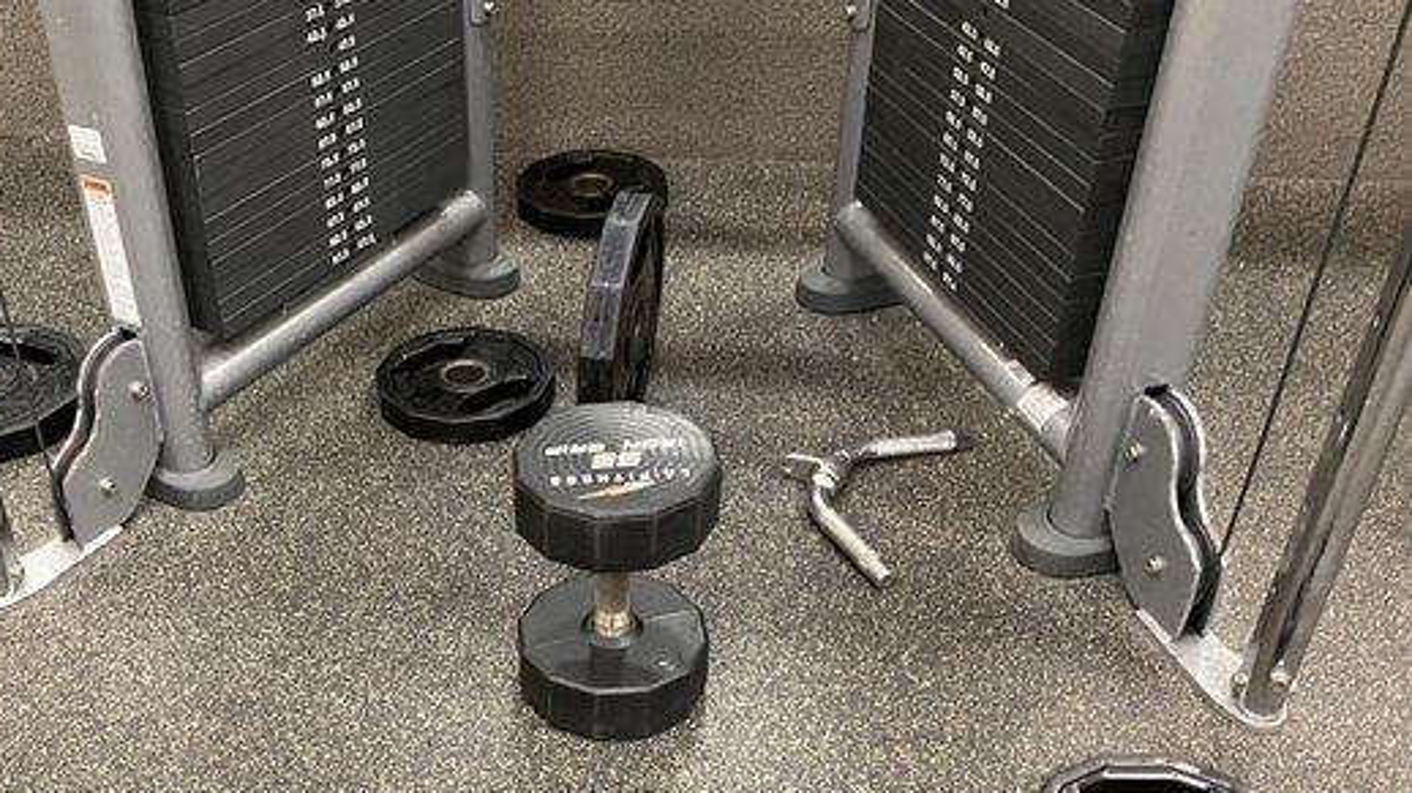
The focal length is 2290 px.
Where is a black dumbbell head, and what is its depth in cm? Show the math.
Position in the image: (617, 486)
Opposite edges: (516, 489), (718, 486)
Apparent span = √((718 − 516)² + (489 − 486)²) = 202 px
Real span ≈ 17.6 cm
Depth = focal length × real span ÷ apparent span = 2290 × 17.6 ÷ 202 = 199.5 cm
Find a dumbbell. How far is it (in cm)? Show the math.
Position in the image: (614, 538)
Opposite edges: (611, 739), (617, 404)
Apparent span = √((617 − 611)² + (739 − 404)²) = 335 px
Real span ≈ 30.3 cm
Depth = focal length × real span ÷ apparent span = 2290 × 30.3 ÷ 335 = 207.1 cm
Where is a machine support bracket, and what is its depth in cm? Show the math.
Position in the image: (1165, 516)
Opposite edges: (1157, 393), (1173, 636)
Apparent span = √((1173 − 1157)² + (636 − 393)²) = 244 px
Real span ≈ 23.5 cm
Depth = focal length × real span ÷ apparent span = 2290 × 23.5 ÷ 244 = 220.6 cm
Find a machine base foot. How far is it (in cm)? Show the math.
Position in the image: (843, 292)
Opposite edges: (797, 287), (898, 298)
Apparent span = √((898 − 797)² + (298 − 287)²) = 102 px
Real span ≈ 12.3 cm
Depth = focal length × real span ÷ apparent span = 2290 × 12.3 ÷ 102 = 276.1 cm
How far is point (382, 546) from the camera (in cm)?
238.8
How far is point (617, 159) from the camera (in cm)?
311.1
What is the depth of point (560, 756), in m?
2.144
